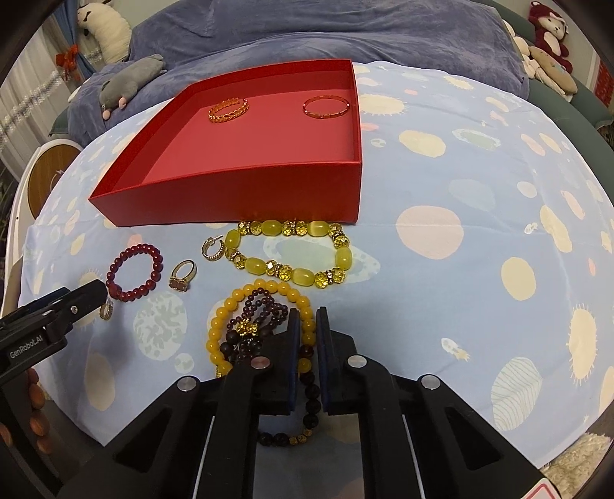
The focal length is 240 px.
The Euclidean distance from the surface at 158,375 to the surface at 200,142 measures 0.244 meters.
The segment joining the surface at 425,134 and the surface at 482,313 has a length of 0.180 meters.
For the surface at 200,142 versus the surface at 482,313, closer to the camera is the surface at 482,313.
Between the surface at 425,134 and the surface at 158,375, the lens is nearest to the surface at 158,375.
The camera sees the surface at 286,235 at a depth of 0.157 meters.
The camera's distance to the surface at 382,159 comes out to 0.183 meters.
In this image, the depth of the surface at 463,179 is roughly 0.164 meters.
